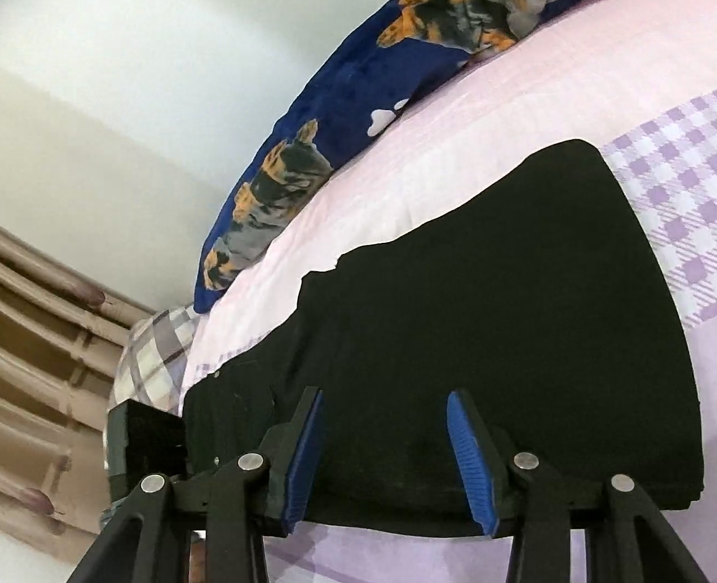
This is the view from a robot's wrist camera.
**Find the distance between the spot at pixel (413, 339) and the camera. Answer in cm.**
Depth: 20.5 centimeters.

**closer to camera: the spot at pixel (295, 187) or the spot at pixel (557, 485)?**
Looks like the spot at pixel (557, 485).

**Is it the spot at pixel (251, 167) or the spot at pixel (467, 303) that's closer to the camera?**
Closer: the spot at pixel (467, 303)

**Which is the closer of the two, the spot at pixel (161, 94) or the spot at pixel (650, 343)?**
The spot at pixel (650, 343) is nearer the lens.

